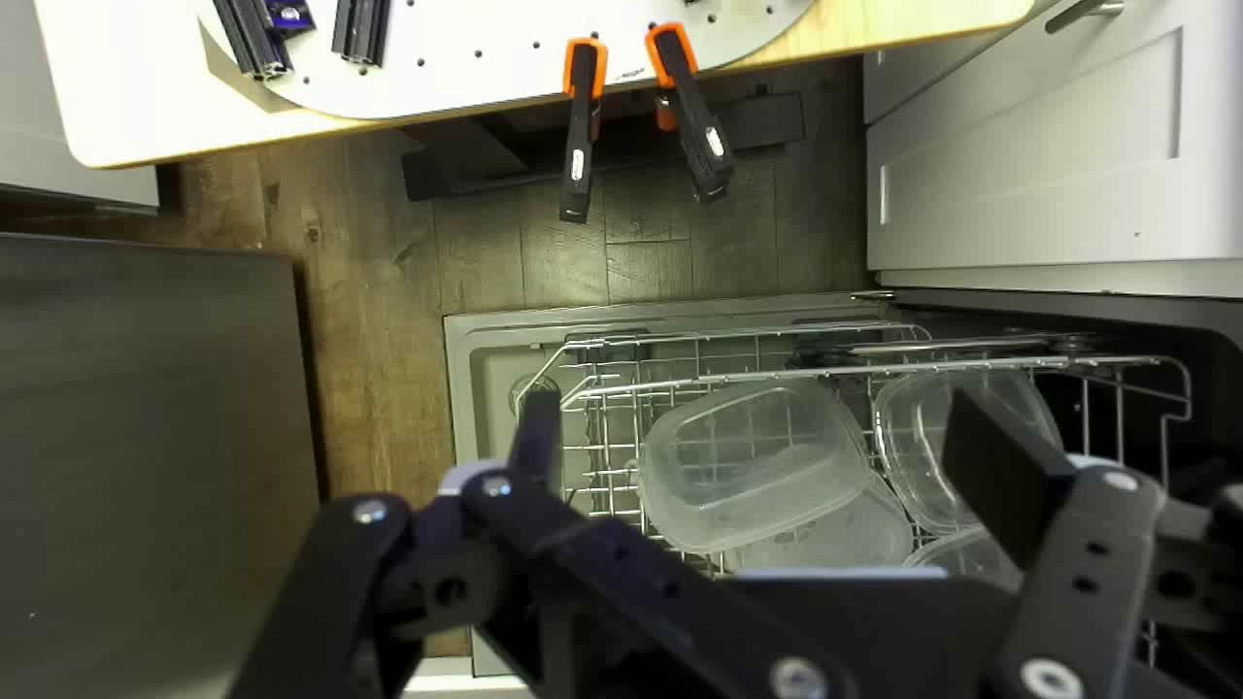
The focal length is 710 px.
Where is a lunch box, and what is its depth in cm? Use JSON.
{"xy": [756, 465], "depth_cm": 66.7}
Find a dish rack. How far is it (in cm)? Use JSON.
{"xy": [972, 359], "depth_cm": 64.8}
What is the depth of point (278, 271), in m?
1.20
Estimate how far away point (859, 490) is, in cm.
65.4
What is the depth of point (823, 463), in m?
0.66
